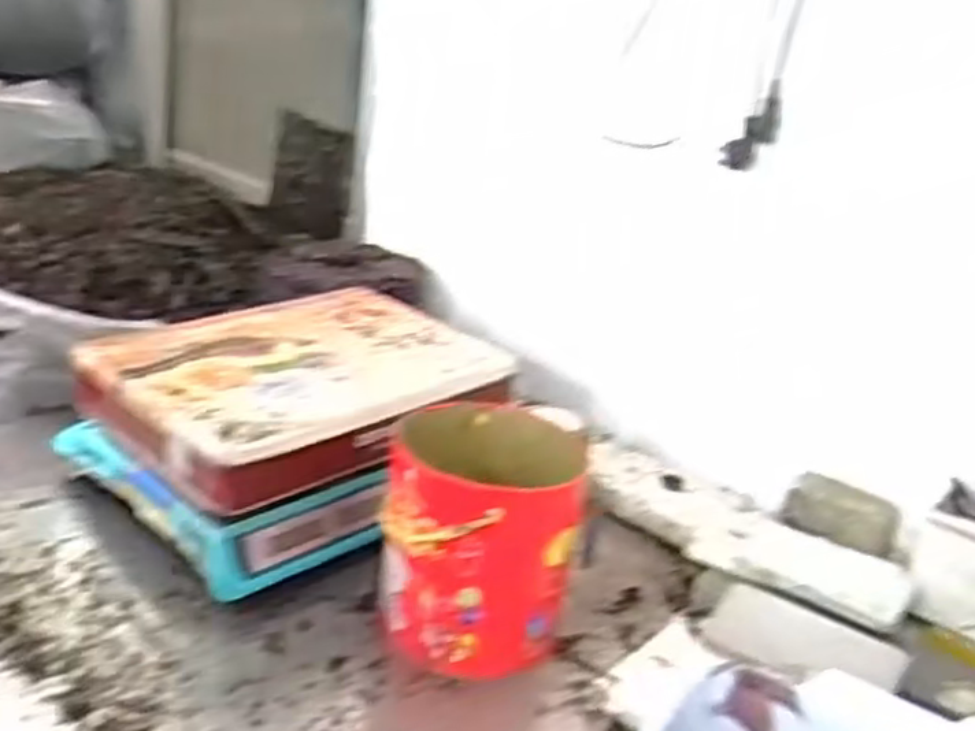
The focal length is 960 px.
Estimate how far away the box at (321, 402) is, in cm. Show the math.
Edge pixels: (115, 435), (510, 354)
True size ≈ 41.4 cm
Size in the image = sqrt((510 - 115)^2 + (435 - 354)^2) = 403 px
Depth = focal length * true size / size in the image = 960 * 41.4 / 403 = 98.6 cm
